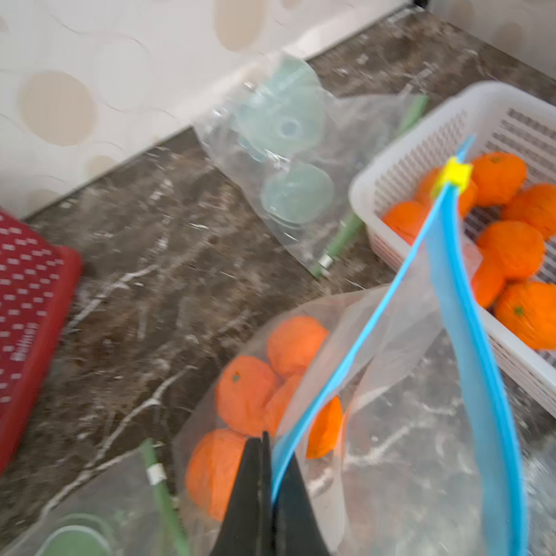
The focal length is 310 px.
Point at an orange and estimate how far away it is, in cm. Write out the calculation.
Position in the image: (500, 170)
Opposite edges: (496, 152), (502, 204)
Size in pixels = √((502 - 496)² + (204 - 152)²) = 52 px
True size ≈ 6.2 cm
Distance = focal length × true size / size in pixels = 310 × 6.2 / 52 = 37.0 cm
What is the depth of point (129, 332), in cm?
41.7
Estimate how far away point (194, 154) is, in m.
0.544
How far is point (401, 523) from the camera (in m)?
0.303
